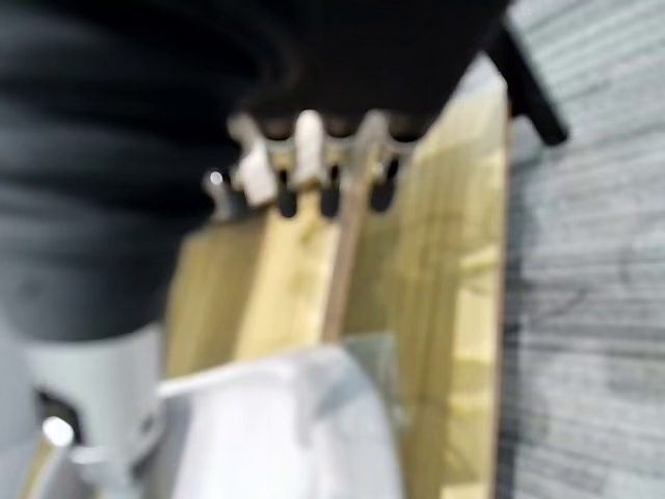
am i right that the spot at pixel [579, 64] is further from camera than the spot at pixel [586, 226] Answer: yes
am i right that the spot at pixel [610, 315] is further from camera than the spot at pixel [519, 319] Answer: no
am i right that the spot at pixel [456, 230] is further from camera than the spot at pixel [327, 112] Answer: yes
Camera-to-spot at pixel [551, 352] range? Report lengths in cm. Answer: ~27.5cm
